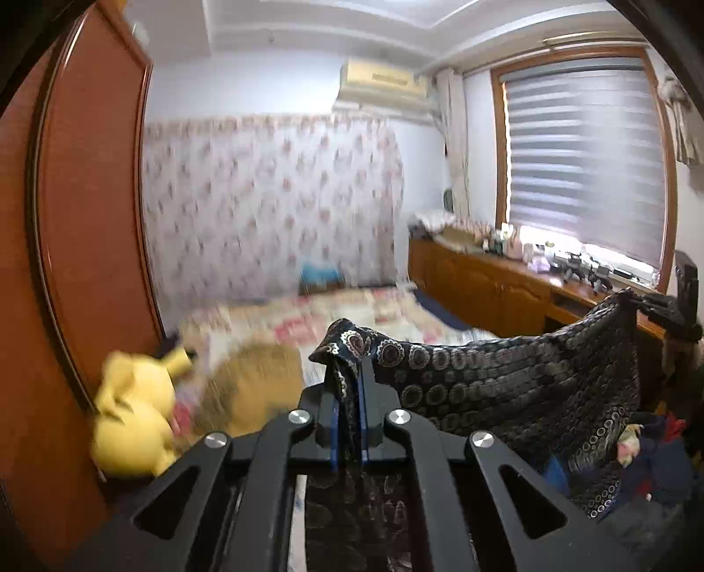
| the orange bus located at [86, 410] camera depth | Not found |
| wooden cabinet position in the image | [493, 286] |
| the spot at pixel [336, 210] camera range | 2.22 meters |
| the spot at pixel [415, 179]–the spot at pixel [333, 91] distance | 1.12 meters |
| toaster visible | No |
